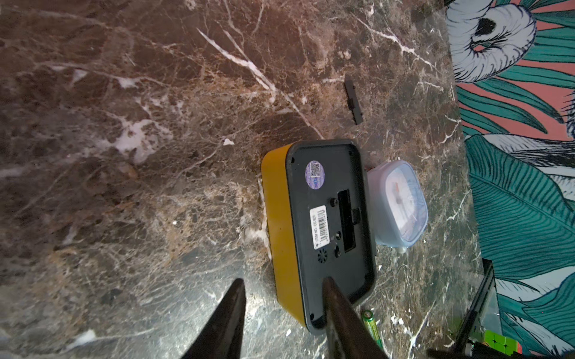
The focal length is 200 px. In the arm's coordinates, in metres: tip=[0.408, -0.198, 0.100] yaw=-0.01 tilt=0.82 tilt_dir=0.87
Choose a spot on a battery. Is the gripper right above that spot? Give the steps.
Battery: pixel (366, 314)
Going straight down, the gripper lands at: (224, 253)
Gap right in the picture ≈ 0.182 m
Gap up in the picture ≈ -0.094 m
Picture right, in the arm's axes = (cos(yaw), sin(yaw)) = (cos(-0.01), sin(-0.01)) = (1.000, -0.010)
Picture up, in the arm's axes = (-sin(yaw), cos(yaw)) = (0.010, 1.000)
Move = gap right × picture right + gap up × picture up = 0.182 × (1.000, -0.010) + (-0.094) × (0.010, 1.000) = (0.181, -0.096) m
New position = tip + move = (0.408, -0.198) + (0.181, -0.096) = (0.589, -0.294) m
Distance to move = √(0.181² + (-0.096)²) = 0.205 m
Lined up (within 0.02 m)? 0.205 ≥ 0.02, so no
